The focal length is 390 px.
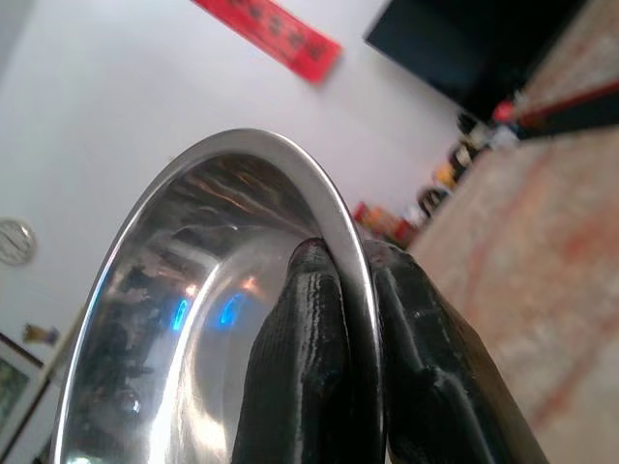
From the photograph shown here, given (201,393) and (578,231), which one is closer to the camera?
(201,393)

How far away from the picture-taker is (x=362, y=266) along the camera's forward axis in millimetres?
77

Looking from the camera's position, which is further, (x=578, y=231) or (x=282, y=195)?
(x=578, y=231)

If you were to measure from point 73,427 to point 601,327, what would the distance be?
40.5cm

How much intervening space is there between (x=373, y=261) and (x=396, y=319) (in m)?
0.016

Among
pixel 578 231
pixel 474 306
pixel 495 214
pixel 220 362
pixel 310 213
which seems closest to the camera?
pixel 310 213

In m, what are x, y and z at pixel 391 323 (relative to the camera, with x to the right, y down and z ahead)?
(0.014, 0.016, 0.066)

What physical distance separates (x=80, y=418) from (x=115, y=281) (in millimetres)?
59

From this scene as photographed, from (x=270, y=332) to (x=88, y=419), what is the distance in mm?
150

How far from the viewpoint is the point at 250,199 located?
14.9 cm

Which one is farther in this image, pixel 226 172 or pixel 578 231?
pixel 578 231

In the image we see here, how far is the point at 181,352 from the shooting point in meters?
0.182

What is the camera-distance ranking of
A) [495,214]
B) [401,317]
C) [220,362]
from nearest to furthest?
[401,317] < [220,362] < [495,214]

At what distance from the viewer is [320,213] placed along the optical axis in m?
0.090

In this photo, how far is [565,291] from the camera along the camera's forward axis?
1.393 feet

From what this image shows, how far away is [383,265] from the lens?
0.076 m

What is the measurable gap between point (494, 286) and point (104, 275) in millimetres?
547

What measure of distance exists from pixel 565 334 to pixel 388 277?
1.317ft

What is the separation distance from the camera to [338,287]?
7.3cm

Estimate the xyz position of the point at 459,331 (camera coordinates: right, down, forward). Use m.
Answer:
(0.024, 0.016, 0.062)

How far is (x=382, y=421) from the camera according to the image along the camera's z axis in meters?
0.064

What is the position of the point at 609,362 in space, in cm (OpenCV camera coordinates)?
(24.5, 10.9, 31.7)

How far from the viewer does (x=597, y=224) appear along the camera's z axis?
45.3cm
